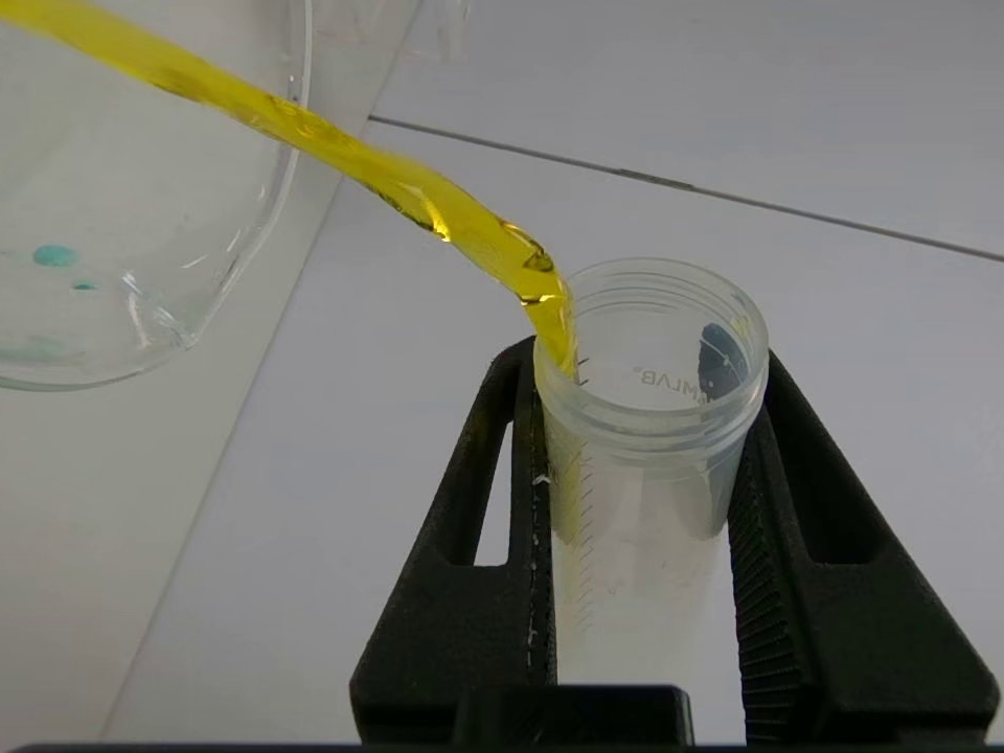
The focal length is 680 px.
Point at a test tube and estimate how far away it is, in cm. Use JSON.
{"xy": [652, 331], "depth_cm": 16.3}
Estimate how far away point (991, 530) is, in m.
0.330
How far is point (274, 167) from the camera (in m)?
0.310
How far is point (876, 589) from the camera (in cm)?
10.2
